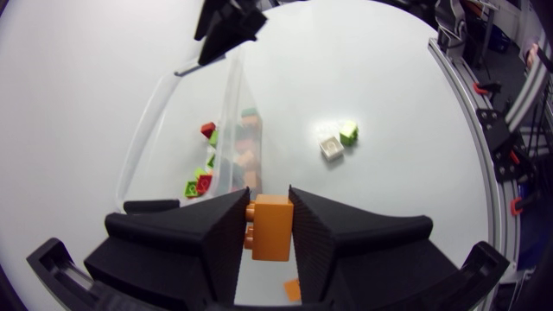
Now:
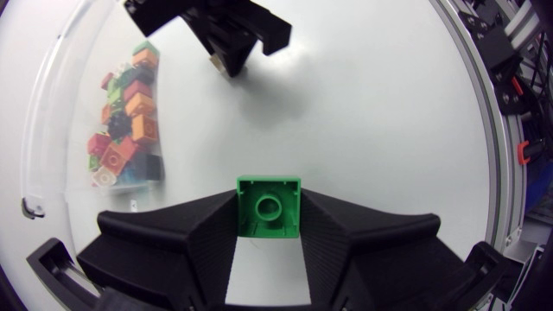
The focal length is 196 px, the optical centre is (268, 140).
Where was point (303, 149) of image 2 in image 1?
[366, 207]
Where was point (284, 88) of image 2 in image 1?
[357, 167]
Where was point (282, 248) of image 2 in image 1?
hidden
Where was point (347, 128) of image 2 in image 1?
[393, 196]
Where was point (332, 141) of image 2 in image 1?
[383, 203]
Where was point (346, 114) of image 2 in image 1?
[393, 187]
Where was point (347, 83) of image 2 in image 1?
[395, 167]
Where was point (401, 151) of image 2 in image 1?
[423, 211]
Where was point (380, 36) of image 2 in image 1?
[418, 134]
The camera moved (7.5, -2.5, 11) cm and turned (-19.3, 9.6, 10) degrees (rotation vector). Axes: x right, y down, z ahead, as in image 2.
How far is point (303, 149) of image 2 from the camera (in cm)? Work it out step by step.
In image 1: (366, 207)
Lens distortion: too large to triangulate
Depth: about 19.1 cm
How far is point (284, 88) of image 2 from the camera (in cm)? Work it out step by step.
In image 1: (357, 167)
Lens distortion: too large to triangulate
Depth: about 20.7 cm
